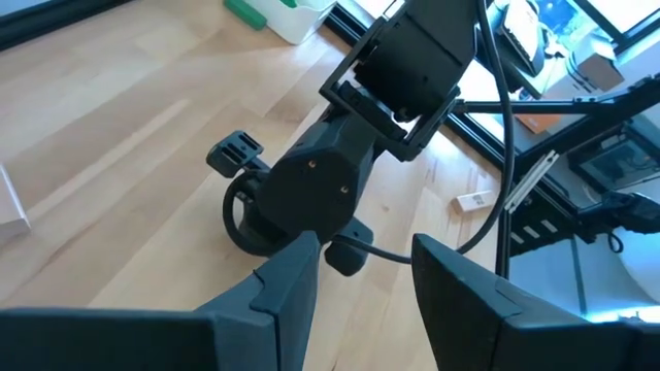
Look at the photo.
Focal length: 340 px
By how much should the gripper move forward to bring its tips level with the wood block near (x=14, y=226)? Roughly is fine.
That'd be 15 centimetres.
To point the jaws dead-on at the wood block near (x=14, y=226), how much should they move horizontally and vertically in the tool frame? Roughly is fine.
It's 27 centimetres to the left and 7 centimetres down.
